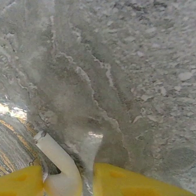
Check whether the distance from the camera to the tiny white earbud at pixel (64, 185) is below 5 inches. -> yes
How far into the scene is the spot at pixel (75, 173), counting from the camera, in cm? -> 9.3
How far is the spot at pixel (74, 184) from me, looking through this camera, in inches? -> 3.6
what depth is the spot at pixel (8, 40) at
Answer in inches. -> 2.9
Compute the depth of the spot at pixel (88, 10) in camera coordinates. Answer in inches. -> 2.7
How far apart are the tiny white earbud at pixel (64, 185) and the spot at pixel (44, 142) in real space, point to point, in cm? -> 1.9
